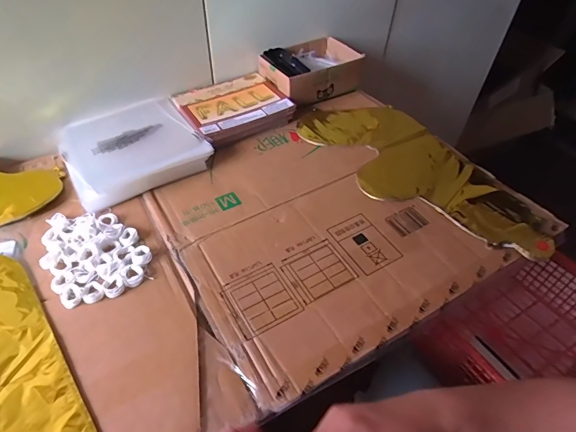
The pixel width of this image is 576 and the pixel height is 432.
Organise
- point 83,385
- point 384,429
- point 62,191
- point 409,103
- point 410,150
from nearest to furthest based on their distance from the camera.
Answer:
point 384,429 < point 83,385 < point 62,191 < point 410,150 < point 409,103

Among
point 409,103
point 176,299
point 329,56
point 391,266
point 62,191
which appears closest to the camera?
point 176,299

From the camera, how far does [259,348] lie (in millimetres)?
442

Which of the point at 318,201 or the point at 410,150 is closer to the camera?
the point at 318,201

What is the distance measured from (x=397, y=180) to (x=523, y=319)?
22.00 inches

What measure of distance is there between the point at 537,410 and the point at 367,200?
344mm

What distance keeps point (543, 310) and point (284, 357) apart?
845mm

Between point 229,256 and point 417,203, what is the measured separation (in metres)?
0.308

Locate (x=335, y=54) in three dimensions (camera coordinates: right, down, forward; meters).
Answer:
(0.103, -0.360, 0.855)

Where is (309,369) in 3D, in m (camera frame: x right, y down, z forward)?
(0.023, 0.173, 0.430)

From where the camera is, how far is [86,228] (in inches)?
21.14

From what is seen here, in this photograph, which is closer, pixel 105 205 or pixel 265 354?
pixel 265 354

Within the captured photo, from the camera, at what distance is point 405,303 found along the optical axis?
49.8 cm

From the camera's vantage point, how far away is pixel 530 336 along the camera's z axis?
0.922 m

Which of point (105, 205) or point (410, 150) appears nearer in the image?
point (105, 205)

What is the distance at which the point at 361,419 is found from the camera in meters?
0.280

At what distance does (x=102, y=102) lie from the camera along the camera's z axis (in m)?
0.699

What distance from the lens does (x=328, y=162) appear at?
2.227 feet

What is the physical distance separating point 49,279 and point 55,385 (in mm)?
149

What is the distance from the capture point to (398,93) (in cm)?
116.3

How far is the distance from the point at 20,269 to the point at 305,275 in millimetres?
386

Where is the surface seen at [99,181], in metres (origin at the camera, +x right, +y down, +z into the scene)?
(-0.298, -0.055, 0.574)

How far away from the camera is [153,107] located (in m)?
0.728
